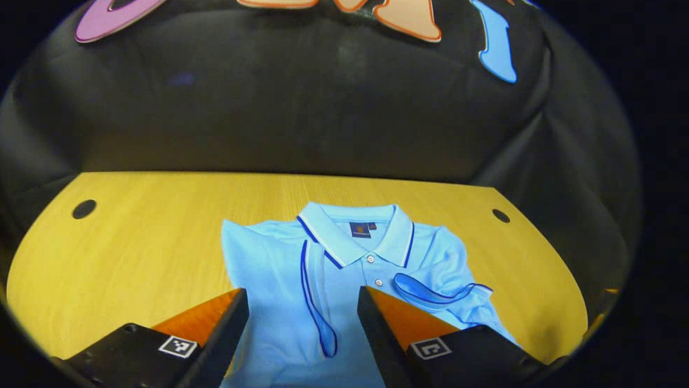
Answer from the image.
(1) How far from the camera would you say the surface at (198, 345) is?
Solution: 57 millimeters
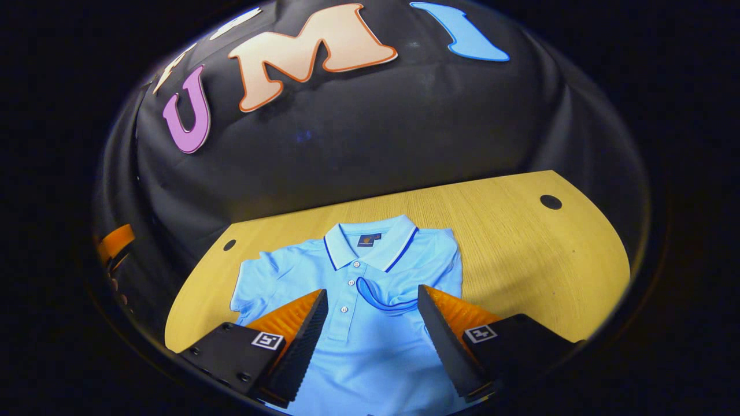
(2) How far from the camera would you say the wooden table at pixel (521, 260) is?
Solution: 191 millimeters
